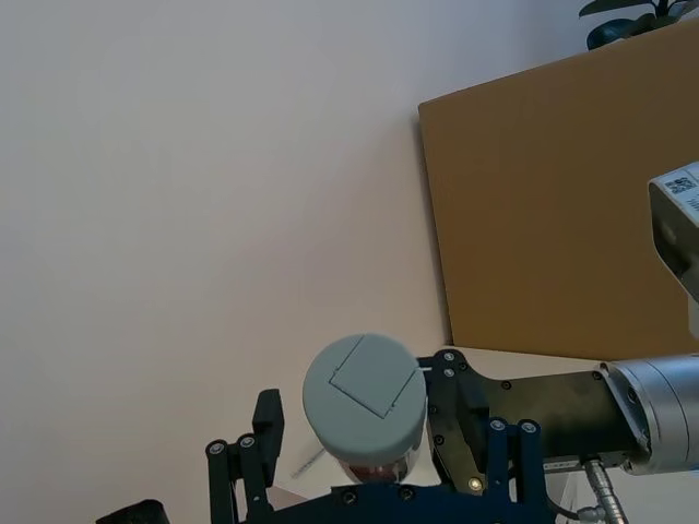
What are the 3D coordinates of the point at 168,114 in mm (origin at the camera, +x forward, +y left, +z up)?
(490, 209, 162)

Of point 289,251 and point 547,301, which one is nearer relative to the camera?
point 289,251

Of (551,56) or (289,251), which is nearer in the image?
(289,251)

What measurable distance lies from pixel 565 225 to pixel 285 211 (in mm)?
490

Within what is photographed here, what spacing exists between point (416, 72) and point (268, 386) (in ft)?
2.294

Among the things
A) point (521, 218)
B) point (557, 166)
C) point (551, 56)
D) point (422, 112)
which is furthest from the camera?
point (551, 56)

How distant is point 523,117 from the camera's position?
74.9cm

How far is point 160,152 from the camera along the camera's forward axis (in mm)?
481

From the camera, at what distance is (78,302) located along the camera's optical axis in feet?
1.357

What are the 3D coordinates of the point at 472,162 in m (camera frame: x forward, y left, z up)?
(0.826, -0.233, 0.180)

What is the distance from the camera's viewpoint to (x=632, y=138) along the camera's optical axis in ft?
2.163

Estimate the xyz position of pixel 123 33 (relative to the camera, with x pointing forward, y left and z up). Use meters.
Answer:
(0.455, 0.243, 0.238)

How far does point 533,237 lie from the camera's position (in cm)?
79.2

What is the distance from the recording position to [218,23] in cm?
54.4

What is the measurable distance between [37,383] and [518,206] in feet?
2.457

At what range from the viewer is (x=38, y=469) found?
1.253 feet

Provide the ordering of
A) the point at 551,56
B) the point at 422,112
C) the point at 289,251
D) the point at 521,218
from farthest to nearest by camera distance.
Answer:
1. the point at 551,56
2. the point at 422,112
3. the point at 521,218
4. the point at 289,251

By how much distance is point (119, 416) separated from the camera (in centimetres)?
43.7

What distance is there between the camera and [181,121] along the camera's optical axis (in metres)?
0.503

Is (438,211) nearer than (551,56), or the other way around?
(438,211)

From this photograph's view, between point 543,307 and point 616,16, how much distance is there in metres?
1.276

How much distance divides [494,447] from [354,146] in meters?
0.645

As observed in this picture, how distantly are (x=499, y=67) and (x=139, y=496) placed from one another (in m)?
1.367
